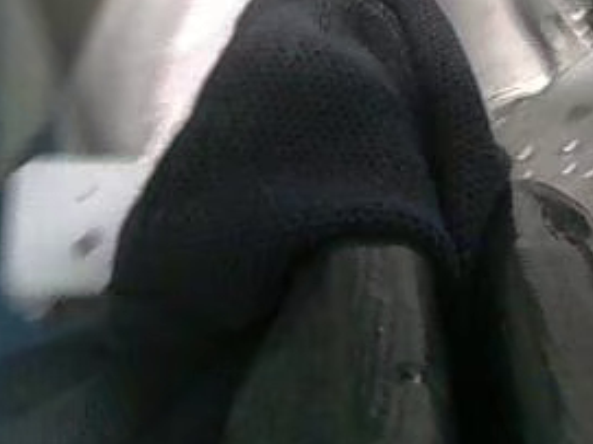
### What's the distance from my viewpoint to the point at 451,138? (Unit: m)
0.084 m.

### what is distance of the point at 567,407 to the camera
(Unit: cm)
6.2 cm.

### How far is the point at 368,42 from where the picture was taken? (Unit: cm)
8.6 cm.

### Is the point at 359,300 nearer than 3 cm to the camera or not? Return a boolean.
False

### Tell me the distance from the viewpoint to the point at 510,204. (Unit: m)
0.083 m.

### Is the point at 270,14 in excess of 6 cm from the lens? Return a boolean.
True

